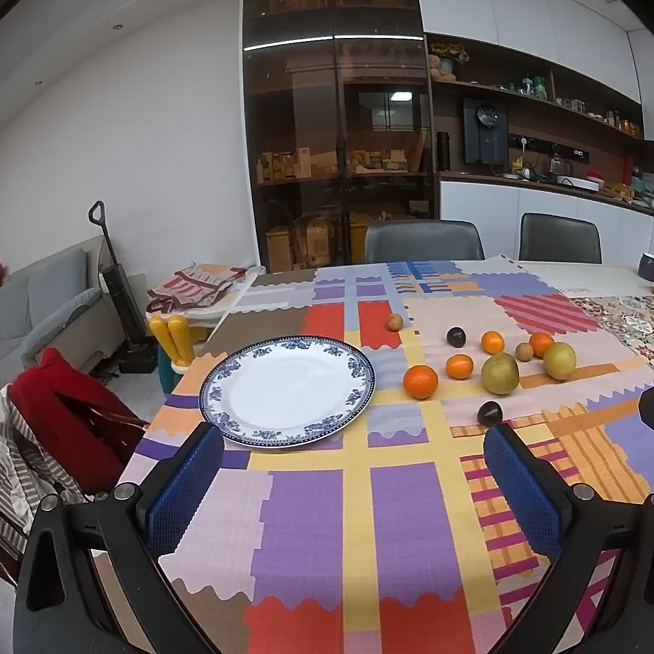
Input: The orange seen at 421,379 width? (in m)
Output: approx. 0.039 meters
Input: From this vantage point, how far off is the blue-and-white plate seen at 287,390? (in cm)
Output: approx. 37.4 centimeters
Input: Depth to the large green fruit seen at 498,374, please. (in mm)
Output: approx. 327 millimeters
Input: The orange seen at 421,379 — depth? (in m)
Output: approx. 0.340 meters
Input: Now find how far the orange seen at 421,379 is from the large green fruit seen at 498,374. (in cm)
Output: approx. 8.9 centimeters
